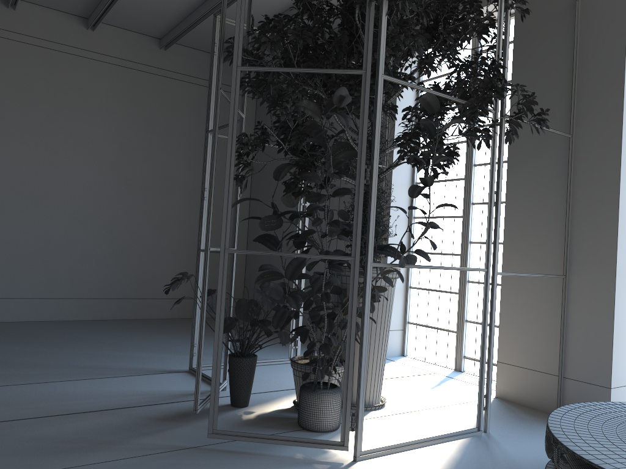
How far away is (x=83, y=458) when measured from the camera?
9.57 feet

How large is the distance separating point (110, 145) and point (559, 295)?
6.39 m

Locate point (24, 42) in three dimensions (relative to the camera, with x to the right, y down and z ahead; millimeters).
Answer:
(-3892, -2596, 7321)

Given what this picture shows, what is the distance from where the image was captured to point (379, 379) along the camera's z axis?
4.25 metres

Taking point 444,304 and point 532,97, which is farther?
point 444,304

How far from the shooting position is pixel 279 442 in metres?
3.13

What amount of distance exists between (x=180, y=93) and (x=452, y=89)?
528cm

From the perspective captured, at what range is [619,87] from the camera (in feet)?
13.5

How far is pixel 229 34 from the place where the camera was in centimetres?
803

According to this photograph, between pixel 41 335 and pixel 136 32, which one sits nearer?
pixel 41 335

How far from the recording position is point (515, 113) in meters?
3.98

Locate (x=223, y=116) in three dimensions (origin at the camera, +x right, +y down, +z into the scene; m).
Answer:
(-1.49, -1.96, 9.00)

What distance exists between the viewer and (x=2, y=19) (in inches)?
282

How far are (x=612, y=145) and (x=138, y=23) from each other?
6513mm

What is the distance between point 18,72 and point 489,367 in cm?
698

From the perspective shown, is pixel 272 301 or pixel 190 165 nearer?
pixel 272 301

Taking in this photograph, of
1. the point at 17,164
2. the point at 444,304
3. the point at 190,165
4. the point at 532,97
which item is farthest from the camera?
the point at 190,165

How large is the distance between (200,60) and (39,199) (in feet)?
10.9

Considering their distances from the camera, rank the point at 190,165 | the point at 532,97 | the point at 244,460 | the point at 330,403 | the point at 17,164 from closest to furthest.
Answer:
the point at 244,460 < the point at 330,403 < the point at 532,97 < the point at 17,164 < the point at 190,165

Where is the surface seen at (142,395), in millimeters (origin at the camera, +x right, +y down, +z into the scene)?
(-1317, 1242, 4180)

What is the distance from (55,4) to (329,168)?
231 inches

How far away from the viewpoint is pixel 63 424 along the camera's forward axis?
11.2ft

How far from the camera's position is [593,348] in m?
4.14
